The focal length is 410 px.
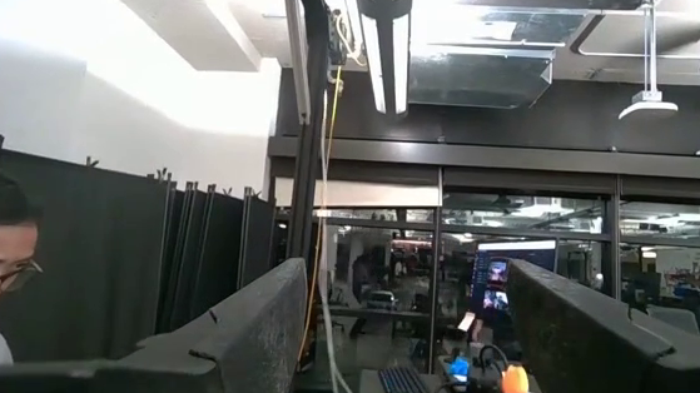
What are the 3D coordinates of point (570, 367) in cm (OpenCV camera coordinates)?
(4.2, 3.3, 7.4)

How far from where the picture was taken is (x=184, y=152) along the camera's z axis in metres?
3.161

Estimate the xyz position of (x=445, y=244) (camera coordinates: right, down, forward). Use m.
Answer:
(0.862, 0.434, 3.602)

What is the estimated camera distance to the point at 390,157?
3.568 metres

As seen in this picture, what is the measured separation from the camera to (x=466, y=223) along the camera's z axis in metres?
3.625

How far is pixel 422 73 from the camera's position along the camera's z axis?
310.8 cm

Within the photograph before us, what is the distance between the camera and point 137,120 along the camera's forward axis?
2.900 m

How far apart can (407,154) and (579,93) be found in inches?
64.28

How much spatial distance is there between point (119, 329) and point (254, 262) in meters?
0.931

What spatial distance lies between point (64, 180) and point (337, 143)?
6.765 feet

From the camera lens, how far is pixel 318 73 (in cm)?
82.2

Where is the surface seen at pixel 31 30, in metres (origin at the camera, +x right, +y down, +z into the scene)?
(-1.890, -0.987, 2.524)

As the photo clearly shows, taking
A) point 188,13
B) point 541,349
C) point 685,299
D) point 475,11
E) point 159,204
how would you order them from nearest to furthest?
point 541,349
point 475,11
point 159,204
point 188,13
point 685,299

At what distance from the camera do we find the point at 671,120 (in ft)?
11.098

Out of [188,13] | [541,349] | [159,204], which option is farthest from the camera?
[188,13]

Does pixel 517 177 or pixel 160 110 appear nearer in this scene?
pixel 160 110

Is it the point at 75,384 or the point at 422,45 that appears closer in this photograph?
the point at 75,384

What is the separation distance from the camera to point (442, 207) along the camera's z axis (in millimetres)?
3638

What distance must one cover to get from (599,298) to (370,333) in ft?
11.984

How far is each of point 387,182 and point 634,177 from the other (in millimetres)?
2176

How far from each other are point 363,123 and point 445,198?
1005 mm

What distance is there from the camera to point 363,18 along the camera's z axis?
1644 millimetres

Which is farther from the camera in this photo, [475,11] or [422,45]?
[422,45]
